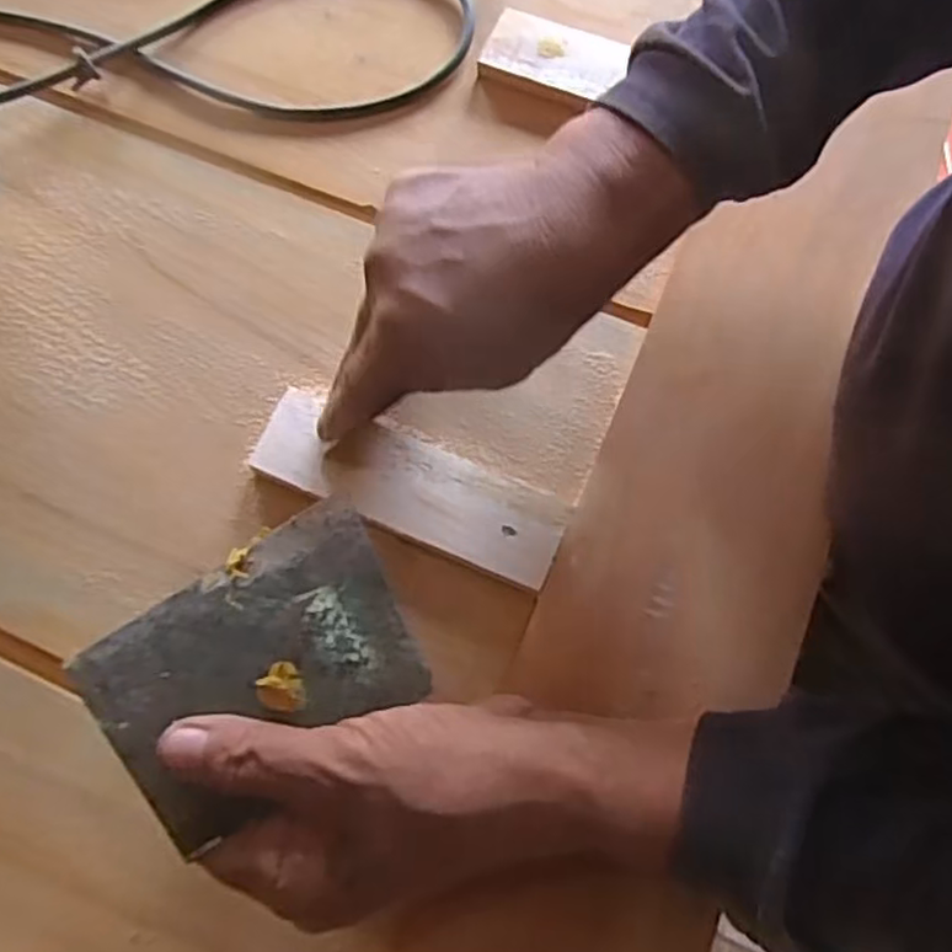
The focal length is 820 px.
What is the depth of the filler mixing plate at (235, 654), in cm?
31.5
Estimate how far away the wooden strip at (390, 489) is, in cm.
38.6
